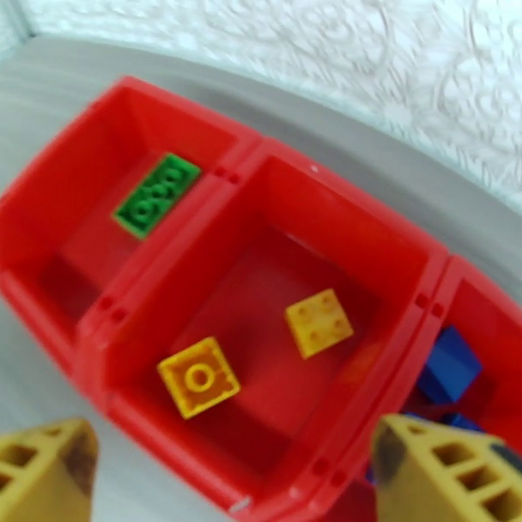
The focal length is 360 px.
**If sunlight bounced off a mirror at the green lego at (x=166, y=184) and landed on the yellow brick at (x=318, y=321), which way in the frame would the reflected light travel, right or left?**
Right

**Plotting raw top-origin pixel (x, y) centers on a standard y-up chart, which point sits nearer the chart's top, the green lego at (x=166, y=184) or the yellow brick at (x=318, y=321)?**
The yellow brick

**Which has fewer pixel columns between it and the image's right edge: the green lego at (x=166, y=184) or the yellow brick at (x=318, y=321)?**
The yellow brick

**The blue lego at (x=452, y=368) would fall on which page of a book spread, left or right, if the image is printed as-is?**
Right

**On which side of the blue lego at (x=452, y=368), right or left as the camera sees it, should a brace go so it doesn't tip when the gripper pushes it sideways?**
Right

**Reading the picture upward from its lower edge, which comes last, the blue lego at (x=452, y=368) or the green lego at (x=166, y=184)?**
The green lego

